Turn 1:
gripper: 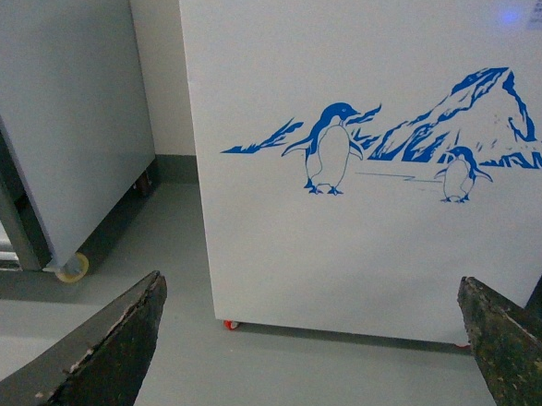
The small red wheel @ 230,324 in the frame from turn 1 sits 68.9 cm from the camera.
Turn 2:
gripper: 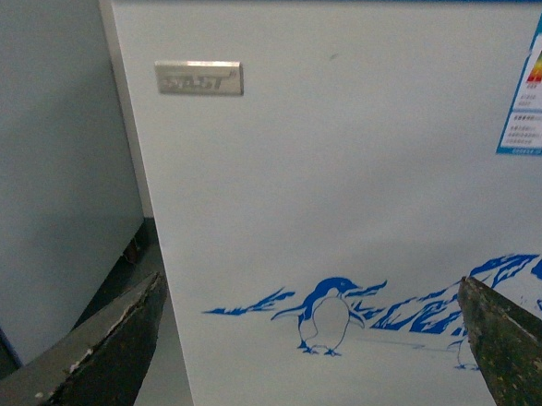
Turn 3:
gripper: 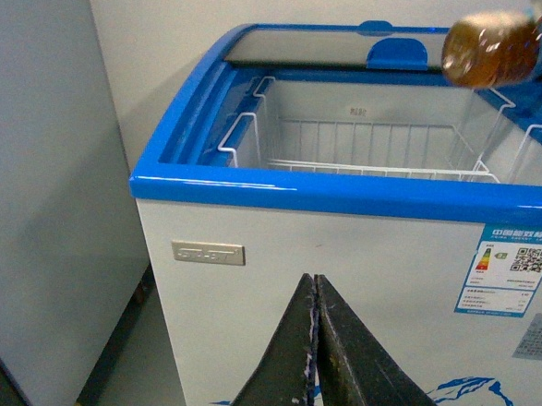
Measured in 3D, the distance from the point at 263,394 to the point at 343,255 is 27.8 cm.
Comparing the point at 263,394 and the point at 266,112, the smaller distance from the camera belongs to the point at 263,394.
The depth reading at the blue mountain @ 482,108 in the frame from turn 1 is 40.2 cm.
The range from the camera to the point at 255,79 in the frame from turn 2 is 29.3 cm.
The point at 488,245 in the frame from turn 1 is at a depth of 49.4 cm.
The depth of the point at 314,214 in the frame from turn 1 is 50.7 cm.
